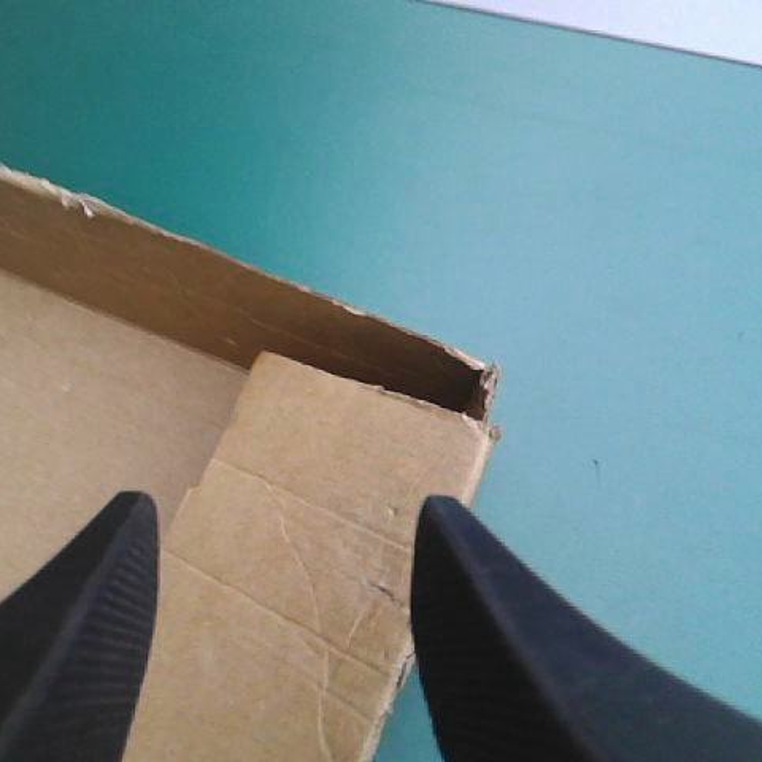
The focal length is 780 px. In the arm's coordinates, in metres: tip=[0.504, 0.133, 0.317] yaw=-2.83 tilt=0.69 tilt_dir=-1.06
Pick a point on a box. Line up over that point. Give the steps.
Box: at (0, 353)
Spot straight below the gripper: (345, 576)
Gap right in the image ≈ -0.176 m
Gap up in the image ≈ 0.107 m
Image right, in the arm's axes = (cos(yaw), sin(yaw)) = (cos(-2.83), sin(-2.83)) = (-0.952, -0.307)
Image up, in the arm's axes = (-sin(yaw), cos(yaw)) = (0.307, -0.952)
Move = gap right × image right + gap up × image up = -0.176 × (-0.952, -0.307) + 0.107 × (0.307, -0.952) = (0.200, -0.048) m
Goal = tip + move = (0.504, 0.133) + (0.200, -0.048) = (0.704, 0.085) m
Length of the move = √(0.200² + (-0.048)²) = 0.206 m
Already lined up (within 0.02 m)? 0.206 ≥ 0.02, so no
